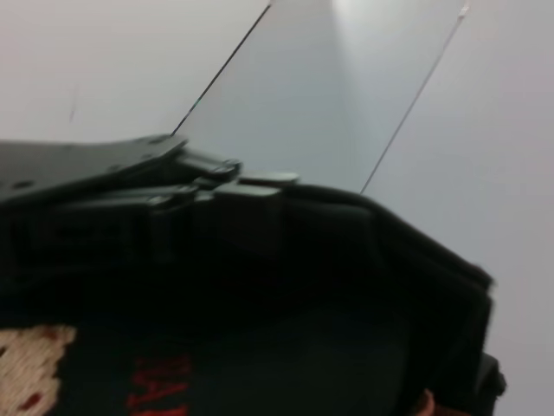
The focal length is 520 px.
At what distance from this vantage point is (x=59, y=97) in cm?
79.9

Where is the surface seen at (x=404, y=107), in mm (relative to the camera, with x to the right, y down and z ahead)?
(180, -151, 776)

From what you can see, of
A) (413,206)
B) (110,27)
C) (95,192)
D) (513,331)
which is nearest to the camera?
(95,192)

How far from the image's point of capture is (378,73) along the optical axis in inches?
33.05

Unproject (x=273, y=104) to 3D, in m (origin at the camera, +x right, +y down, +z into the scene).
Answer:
(-0.017, -0.182, 0.908)

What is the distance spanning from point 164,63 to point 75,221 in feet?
2.796

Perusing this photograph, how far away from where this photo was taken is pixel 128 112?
893mm

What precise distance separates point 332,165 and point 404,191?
126 millimetres

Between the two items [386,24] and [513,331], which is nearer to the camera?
[513,331]

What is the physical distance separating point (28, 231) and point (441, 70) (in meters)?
0.748

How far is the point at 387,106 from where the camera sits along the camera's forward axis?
79.1cm

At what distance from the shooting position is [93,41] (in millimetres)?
821

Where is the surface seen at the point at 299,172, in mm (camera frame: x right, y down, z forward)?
(25, -56, 793)

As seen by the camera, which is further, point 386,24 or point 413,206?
point 386,24

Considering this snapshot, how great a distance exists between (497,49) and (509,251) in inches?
13.02

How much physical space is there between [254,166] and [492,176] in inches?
14.21

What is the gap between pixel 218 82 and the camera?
101.4 centimetres

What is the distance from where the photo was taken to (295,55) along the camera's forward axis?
3.151ft

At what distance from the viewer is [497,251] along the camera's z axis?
0.591 metres

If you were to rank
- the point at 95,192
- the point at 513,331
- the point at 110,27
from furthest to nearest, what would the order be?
the point at 110,27
the point at 513,331
the point at 95,192

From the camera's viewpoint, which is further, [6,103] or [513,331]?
[6,103]

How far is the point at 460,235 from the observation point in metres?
0.622

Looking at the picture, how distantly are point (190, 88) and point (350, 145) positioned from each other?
1.191 feet
